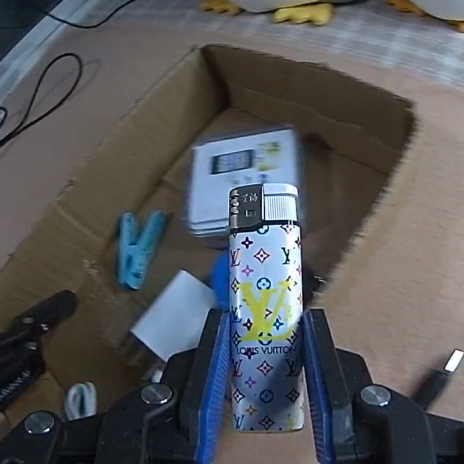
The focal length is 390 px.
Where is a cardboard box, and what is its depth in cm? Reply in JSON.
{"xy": [356, 128], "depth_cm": 22.5}
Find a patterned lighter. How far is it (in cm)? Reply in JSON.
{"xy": [264, 233], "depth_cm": 11.8}
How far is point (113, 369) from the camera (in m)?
0.221
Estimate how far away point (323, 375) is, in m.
0.084
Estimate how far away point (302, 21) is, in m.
0.334
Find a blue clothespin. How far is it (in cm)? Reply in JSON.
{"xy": [135, 248], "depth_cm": 24.6}
